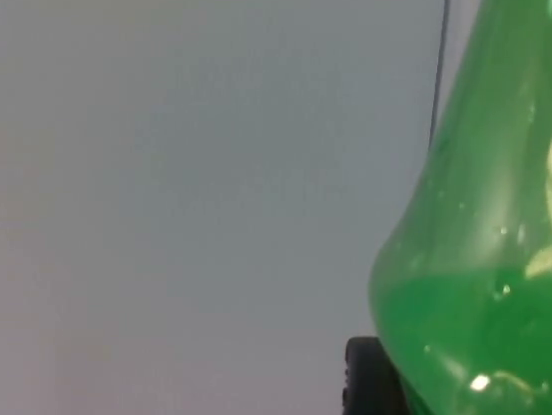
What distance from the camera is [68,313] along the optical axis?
0.320m

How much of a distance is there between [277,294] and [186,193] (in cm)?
8.0

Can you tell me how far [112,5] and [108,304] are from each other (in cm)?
15.4

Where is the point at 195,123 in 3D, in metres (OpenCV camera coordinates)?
(-0.041, -0.042, 0.308)

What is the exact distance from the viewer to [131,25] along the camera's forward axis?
0.295 m

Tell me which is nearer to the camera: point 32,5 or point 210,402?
point 32,5

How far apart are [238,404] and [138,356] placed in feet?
0.234

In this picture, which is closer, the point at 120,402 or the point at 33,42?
the point at 33,42

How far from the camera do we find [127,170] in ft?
1.012

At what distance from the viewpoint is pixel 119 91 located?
0.988 ft

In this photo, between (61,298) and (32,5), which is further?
(61,298)

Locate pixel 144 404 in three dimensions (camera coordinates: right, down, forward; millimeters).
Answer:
(-75, 112, 349)

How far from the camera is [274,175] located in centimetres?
32.4

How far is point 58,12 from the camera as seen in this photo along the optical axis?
28.8cm

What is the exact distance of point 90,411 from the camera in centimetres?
34.1

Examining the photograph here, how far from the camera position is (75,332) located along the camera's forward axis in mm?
324

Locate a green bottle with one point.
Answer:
(487, 260)

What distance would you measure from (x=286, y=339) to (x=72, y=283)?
12.5 centimetres
